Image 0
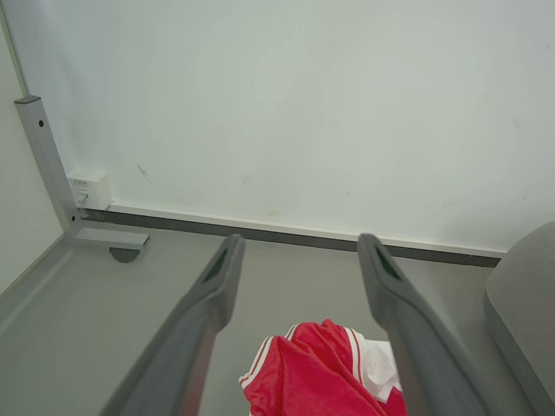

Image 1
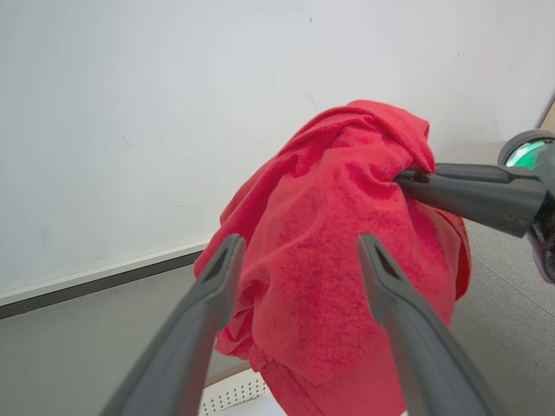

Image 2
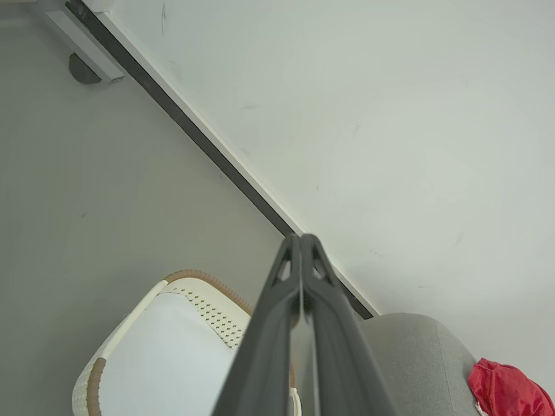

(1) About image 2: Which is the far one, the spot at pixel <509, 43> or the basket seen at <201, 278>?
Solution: The spot at pixel <509, 43>
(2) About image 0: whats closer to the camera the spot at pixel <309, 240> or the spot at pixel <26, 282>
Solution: The spot at pixel <26, 282>
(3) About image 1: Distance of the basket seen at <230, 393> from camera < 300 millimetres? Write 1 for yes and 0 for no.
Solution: 0
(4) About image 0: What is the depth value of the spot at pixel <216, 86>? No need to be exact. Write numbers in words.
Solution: Six hundred forty-eight millimetres
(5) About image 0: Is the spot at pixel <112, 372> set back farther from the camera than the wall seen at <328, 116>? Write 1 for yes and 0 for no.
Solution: 0
